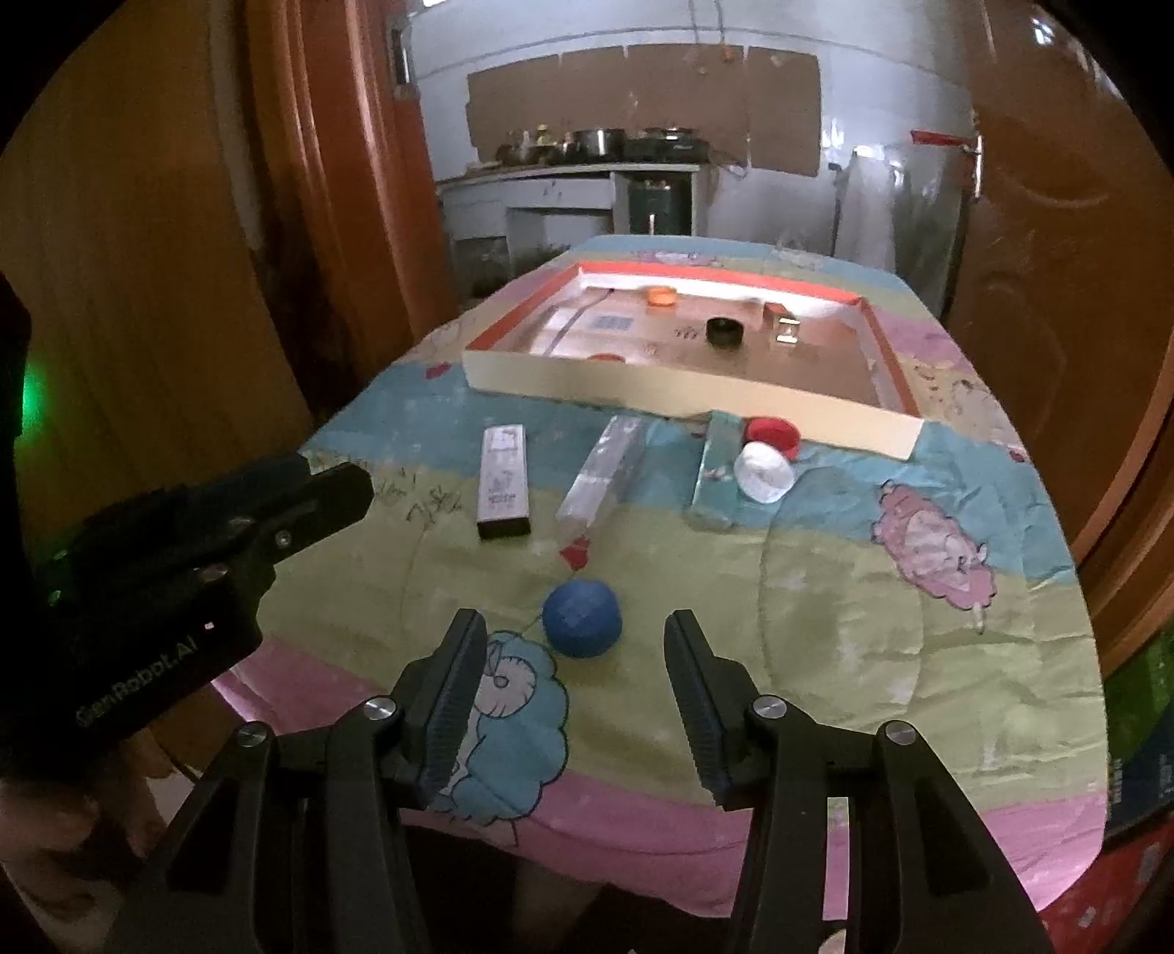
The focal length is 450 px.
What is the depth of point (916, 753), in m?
0.055
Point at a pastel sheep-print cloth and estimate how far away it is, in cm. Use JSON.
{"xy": [919, 591], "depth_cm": 16.3}
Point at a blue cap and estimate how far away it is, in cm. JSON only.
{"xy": [580, 610], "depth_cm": 16.5}
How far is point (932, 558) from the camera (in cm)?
17.4
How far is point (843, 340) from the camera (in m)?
0.330
